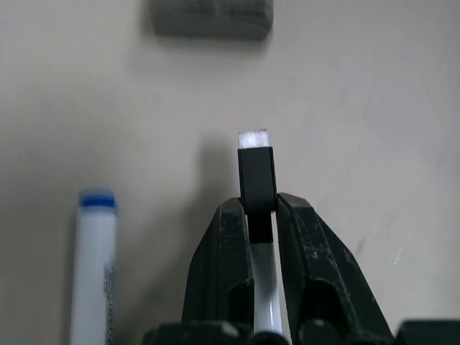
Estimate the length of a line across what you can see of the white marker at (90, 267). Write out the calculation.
Real size: about 1.4 cm
Endpoints: (74, 267), (113, 268)
Size in the image = sqrt((113 - 74)^2 + (268 - 267)^2) = 39 px
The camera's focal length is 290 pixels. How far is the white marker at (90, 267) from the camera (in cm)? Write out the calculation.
Distance = focal length * real size / size in the image = 290 * 1.4 / 39 = 10.4 cm
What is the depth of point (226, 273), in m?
0.063
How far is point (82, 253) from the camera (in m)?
0.102
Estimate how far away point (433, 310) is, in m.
0.122
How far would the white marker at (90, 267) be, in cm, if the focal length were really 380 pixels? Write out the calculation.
Distance = focal length * real size / size in the image = 380 * 1.4 / 39 = 13.6 cm
